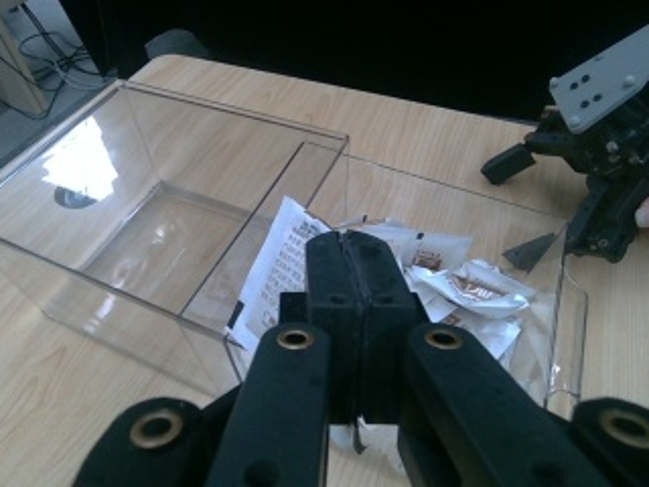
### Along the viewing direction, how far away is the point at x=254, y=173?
34.7 centimetres.

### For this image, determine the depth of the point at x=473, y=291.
26.3 centimetres.

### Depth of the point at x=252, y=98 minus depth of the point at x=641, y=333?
17.7 centimetres.

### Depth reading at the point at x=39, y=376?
29.1 centimetres.

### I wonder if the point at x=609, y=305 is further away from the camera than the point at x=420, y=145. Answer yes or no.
No.

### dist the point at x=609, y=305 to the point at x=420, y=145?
21.3 centimetres.

